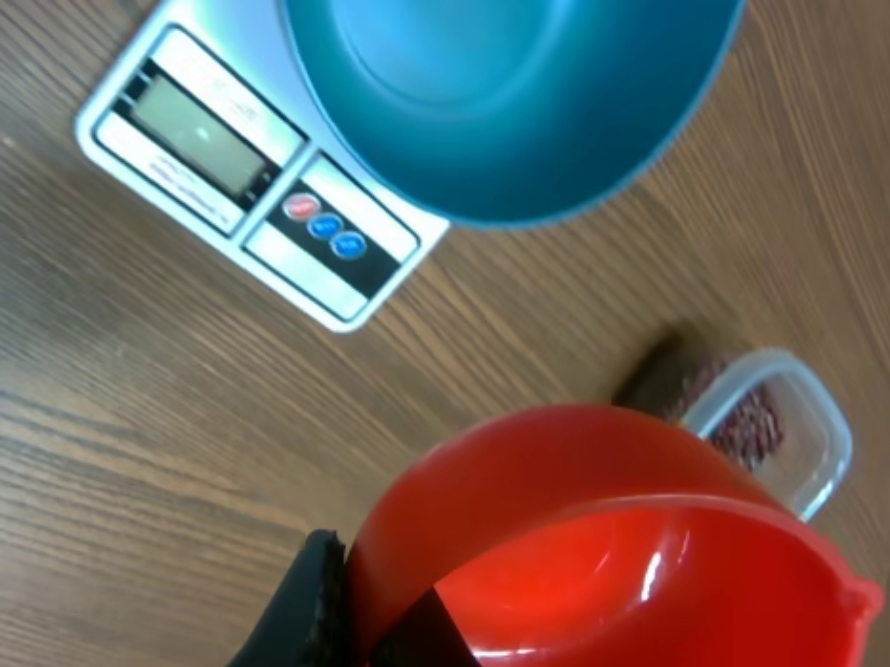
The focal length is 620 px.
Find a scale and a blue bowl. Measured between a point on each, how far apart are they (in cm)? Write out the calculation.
Scale: at (203, 125), depth ~ 24.6 cm
Blue bowl: at (505, 104), depth ~ 26.9 cm
Difference across the image ~ 12.6 cm
Depth difference = 26.9 - 24.6 = 2.3 cm
Distance = sqrt(difference across the image**2 + depth difference**2) = sqrt(12.6**2 + 2.3**2) = 12.8 cm
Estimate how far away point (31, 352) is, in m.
0.27
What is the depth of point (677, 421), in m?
0.36
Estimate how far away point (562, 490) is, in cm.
6.7
